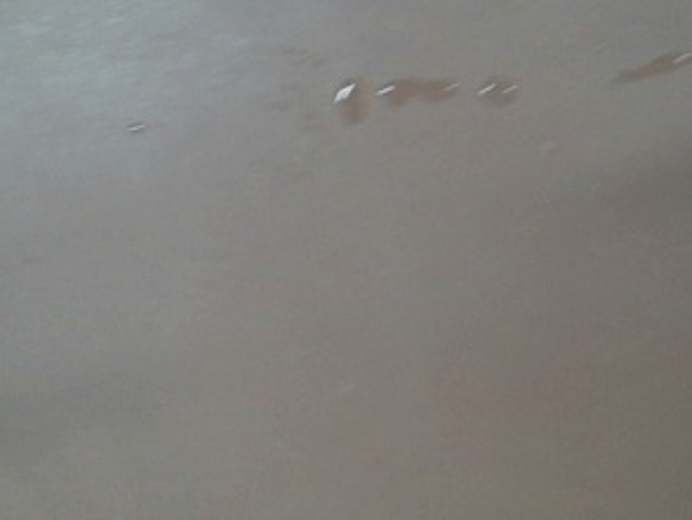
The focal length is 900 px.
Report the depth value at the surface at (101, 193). Around 545 mm.
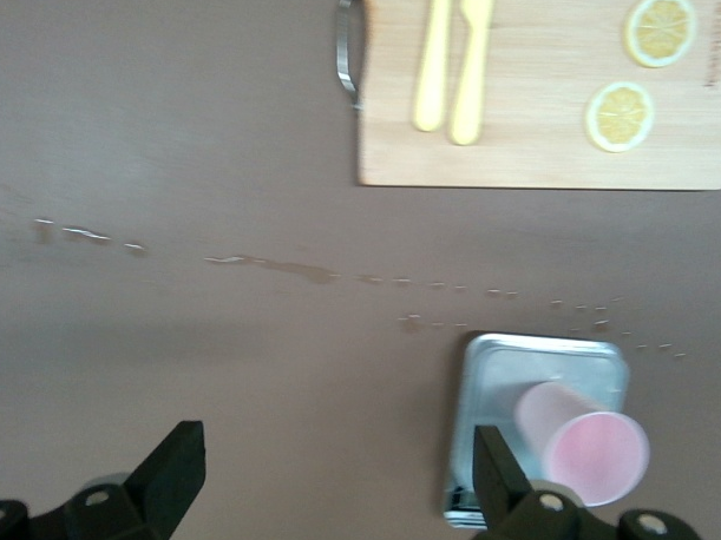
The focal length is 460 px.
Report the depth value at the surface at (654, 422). Around 462 mm.
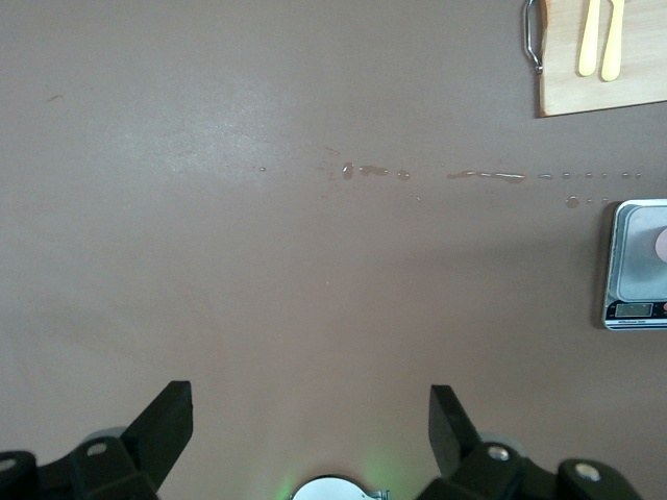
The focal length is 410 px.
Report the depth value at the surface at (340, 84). Around 574 mm.
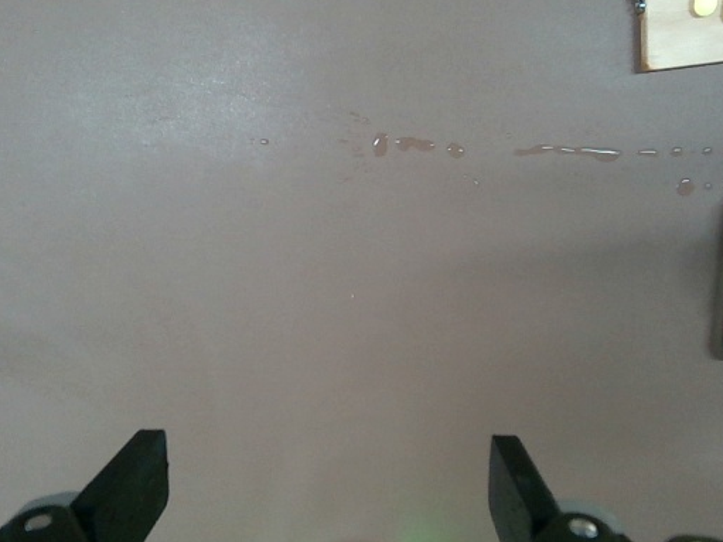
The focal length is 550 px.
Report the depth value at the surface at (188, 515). Around 725 mm.
